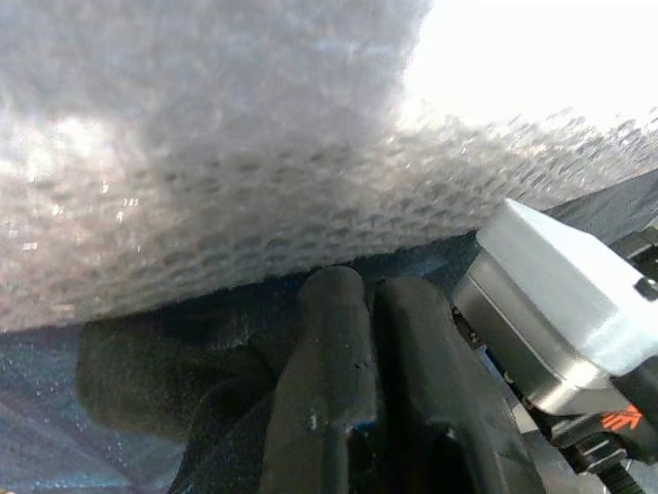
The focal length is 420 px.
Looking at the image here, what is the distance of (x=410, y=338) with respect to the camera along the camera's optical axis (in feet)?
0.217

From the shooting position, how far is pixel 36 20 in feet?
0.224

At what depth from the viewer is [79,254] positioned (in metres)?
0.089

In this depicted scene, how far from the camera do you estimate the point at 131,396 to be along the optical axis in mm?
123

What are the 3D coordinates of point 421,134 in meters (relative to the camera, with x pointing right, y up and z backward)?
(0.019, 0.024, -0.091)

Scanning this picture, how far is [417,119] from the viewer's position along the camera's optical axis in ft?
0.286

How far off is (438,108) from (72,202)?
73 millimetres

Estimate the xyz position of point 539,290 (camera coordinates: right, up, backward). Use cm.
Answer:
(4.0, -0.9, -8.2)

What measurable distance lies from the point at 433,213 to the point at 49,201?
95 millimetres

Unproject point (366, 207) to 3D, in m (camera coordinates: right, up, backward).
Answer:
(0.009, 0.010, -0.109)

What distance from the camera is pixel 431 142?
95 mm

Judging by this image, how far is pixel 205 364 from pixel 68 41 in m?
0.081

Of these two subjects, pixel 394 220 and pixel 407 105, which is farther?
pixel 394 220

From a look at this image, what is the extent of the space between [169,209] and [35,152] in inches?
0.96

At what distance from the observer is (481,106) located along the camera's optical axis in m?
0.091

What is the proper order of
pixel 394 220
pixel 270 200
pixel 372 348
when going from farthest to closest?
1. pixel 394 220
2. pixel 270 200
3. pixel 372 348

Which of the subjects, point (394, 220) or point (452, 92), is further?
point (394, 220)

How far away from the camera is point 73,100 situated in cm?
7.3

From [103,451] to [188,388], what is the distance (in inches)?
5.67

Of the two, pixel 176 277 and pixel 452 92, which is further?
pixel 176 277

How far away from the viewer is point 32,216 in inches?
2.98

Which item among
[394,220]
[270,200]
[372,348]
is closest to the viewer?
[372,348]
